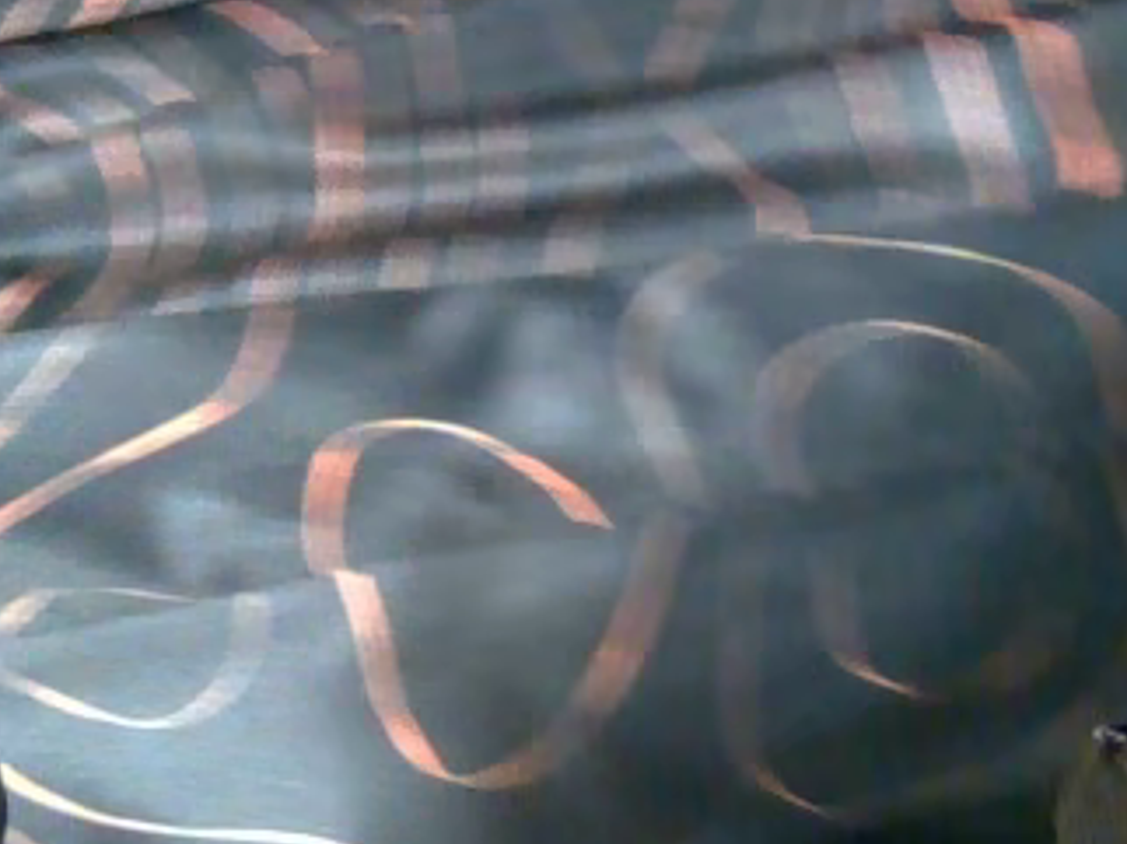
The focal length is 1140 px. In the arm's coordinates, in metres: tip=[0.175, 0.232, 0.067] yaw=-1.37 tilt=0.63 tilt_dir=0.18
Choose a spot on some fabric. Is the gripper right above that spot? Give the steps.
Fabric: pixel (537, 302)
Going straight down, the gripper lands at: (525, 713)
Offset right in the image ≈ 0.001 m
Offset up in the image ≈ 0.054 m
Image right, in the arm's axes = (cos(yaw), sin(yaw)) = (cos(-1.37), sin(-1.37)) = (0.199, -0.980)
Image up, in the arm's axes = (-sin(yaw), cos(yaw)) = (0.980, 0.199)
Move = offset right × image right + offset up × image up = 0.001 × (0.199, -0.980) + 0.054 × (0.980, 0.199) = (0.053, 0.010) m
New position = tip + move = (0.175, 0.232) + (0.053, 0.010) = (0.228, 0.242) m
Distance to move = √(0.053² + 0.010²) = 0.054 m
Lined up (within 0.02 m)? 0.054 ≥ 0.02, so no
